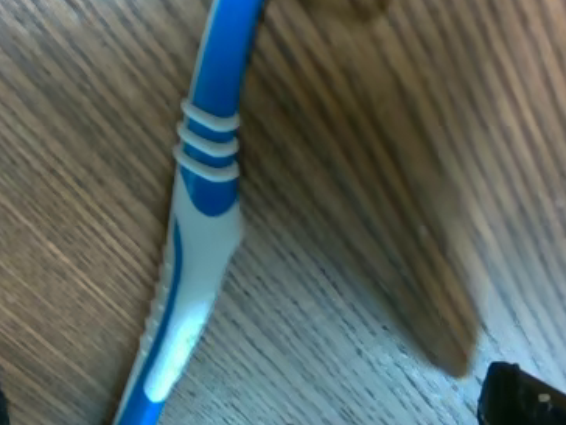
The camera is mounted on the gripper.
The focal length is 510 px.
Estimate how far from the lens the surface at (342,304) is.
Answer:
9.6 centimetres
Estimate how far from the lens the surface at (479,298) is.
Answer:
9.9 centimetres
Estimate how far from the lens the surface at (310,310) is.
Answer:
9.5 centimetres
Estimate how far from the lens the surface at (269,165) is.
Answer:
8.2 centimetres
